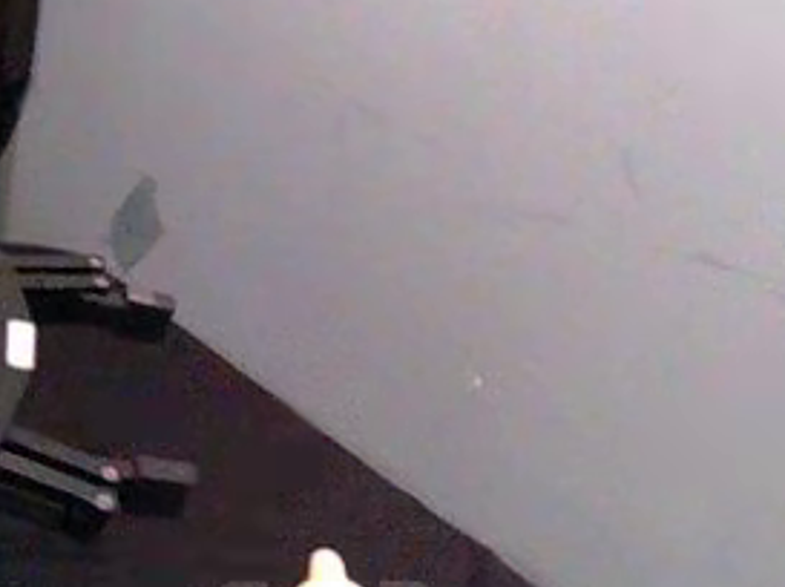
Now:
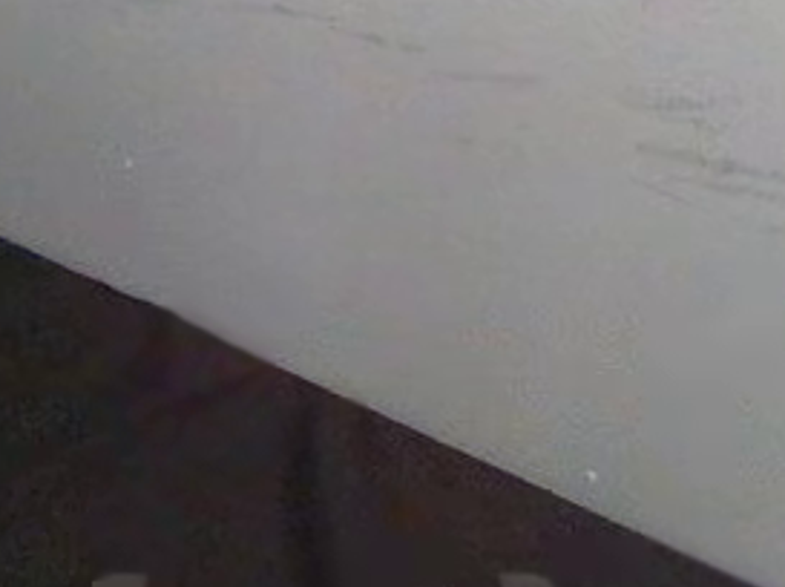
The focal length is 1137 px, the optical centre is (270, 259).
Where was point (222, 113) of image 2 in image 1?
[606, 353]
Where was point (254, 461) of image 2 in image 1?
out of view
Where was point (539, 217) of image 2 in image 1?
out of view
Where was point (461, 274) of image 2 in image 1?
out of view
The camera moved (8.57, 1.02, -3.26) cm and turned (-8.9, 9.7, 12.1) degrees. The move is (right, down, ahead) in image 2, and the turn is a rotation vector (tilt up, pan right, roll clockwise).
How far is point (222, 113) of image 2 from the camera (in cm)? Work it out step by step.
Same point in image 1: (606, 353)
Lens distortion: small
With the camera's turn undone = (606, 353) rotated by (8.9, -9.7, -12.1) degrees = (400, 126)
Parallax in x = 400 − 222 = 178 px
Pixels from centre = 400 − 270 = 130 px
Depth = (focal length × move right − pixels from centre × move ahead) ÷ parallax = (1137 × 8.57 − 130 × (-3.26)) ÷ 178 = (9744.09 − (-423.8)) ÷ 178 = 10167.89 ÷ 178 = 57.1 cm
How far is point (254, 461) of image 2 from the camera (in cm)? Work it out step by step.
Same point in image 1: out of view, so can't triangulate
Depth by eye ≈ 49.8 cm
